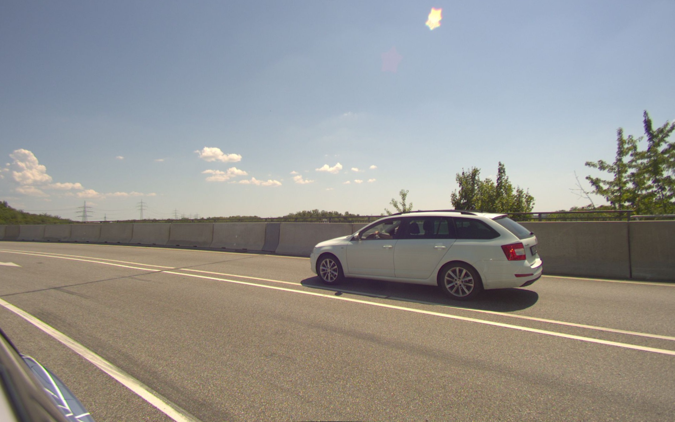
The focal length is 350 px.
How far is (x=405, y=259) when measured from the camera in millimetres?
6254

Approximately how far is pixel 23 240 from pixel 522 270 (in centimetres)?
3314

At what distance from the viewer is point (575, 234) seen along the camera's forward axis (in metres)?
4.97

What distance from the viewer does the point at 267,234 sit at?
14.2m

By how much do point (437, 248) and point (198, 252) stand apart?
1178 centimetres

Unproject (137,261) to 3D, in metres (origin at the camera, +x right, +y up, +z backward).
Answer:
(-6.91, -1.78, -12.46)

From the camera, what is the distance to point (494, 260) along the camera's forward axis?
5.38 meters

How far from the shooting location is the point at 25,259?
46.9ft

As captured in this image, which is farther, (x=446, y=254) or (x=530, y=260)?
(x=446, y=254)

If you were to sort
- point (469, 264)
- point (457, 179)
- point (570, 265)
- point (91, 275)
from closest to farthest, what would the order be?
point (570, 265)
point (469, 264)
point (91, 275)
point (457, 179)

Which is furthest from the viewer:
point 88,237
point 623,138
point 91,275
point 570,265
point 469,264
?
point 88,237

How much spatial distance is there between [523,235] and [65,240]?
27.8 metres

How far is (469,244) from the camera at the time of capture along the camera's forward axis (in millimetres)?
5608

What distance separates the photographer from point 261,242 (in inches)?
562

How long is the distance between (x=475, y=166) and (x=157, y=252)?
13980 millimetres

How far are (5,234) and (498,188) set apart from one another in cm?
3495

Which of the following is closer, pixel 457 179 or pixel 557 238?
pixel 557 238

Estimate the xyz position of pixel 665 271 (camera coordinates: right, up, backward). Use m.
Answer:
(6.47, -1.17, -6.81)

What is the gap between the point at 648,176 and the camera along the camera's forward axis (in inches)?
495

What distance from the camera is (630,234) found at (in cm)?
730

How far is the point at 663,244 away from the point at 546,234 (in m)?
4.04

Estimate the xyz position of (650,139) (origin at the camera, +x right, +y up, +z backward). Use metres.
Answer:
(10.21, 2.21, -11.26)

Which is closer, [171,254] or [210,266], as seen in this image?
[210,266]
